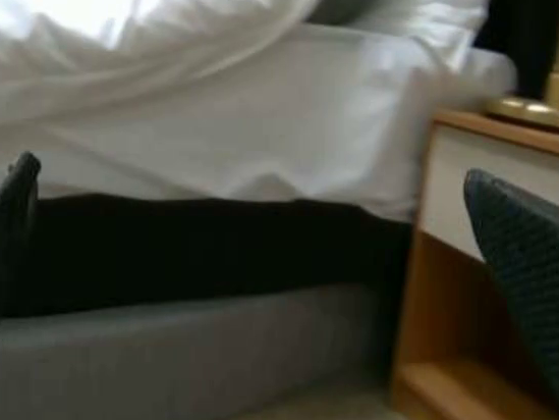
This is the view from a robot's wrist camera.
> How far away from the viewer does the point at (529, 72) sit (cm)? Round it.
95 cm
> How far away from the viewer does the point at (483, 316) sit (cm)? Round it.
98 cm
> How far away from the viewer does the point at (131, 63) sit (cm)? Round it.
55 cm
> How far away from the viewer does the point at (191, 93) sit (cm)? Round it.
62 cm
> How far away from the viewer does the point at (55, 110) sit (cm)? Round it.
53 cm
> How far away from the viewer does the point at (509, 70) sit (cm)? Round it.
93 cm
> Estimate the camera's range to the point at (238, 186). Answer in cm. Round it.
68 cm
